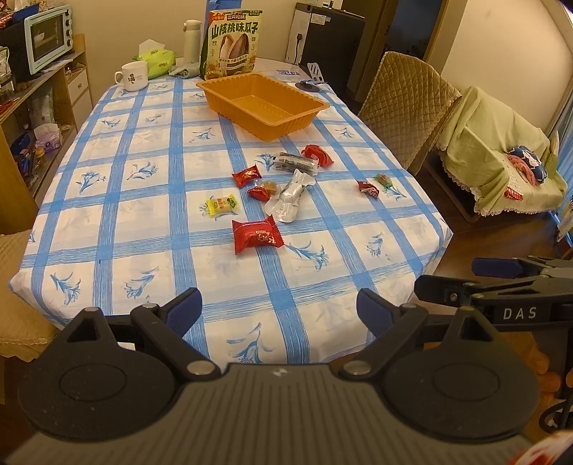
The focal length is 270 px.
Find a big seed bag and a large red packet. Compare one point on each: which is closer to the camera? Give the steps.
Big seed bag: pixel (231, 44), depth ≈ 69.7 cm
Large red packet: pixel (255, 236), depth ≈ 35.6 cm
Comparison: 35.6 < 69.7
Answer: large red packet
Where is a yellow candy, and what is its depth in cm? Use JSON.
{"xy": [218, 205], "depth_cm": 40.2}
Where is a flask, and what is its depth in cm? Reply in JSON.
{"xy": [191, 37], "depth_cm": 78.3}
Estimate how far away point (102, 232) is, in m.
0.343
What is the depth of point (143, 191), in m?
0.409
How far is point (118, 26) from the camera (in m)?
0.960
